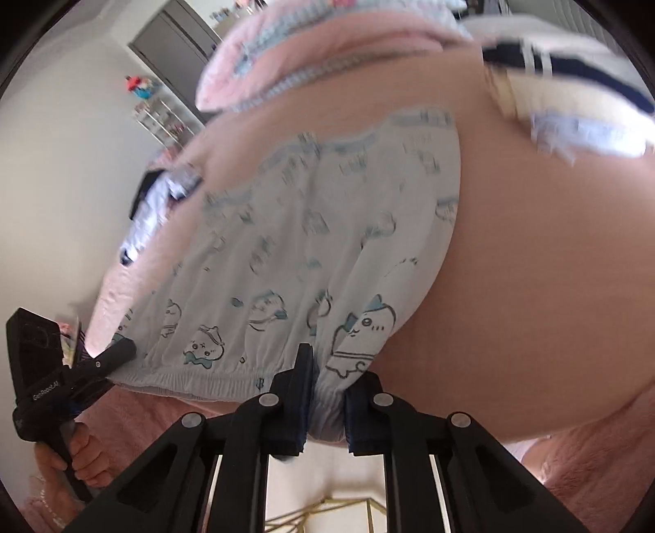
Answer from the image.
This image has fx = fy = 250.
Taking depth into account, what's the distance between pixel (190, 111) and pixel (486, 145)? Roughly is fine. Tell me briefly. About 3.24 meters, straight-line.
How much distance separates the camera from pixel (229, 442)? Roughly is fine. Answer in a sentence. It's roughly 0.06 meters from the lens.
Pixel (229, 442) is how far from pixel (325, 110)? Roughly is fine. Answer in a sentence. It's about 0.55 meters.
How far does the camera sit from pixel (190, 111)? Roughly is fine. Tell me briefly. Approximately 2.16 meters.
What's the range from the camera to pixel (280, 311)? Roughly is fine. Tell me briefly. Maybe 0.19 meters.
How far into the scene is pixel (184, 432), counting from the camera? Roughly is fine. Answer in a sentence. Pixel (184, 432) sits about 0.06 meters away.
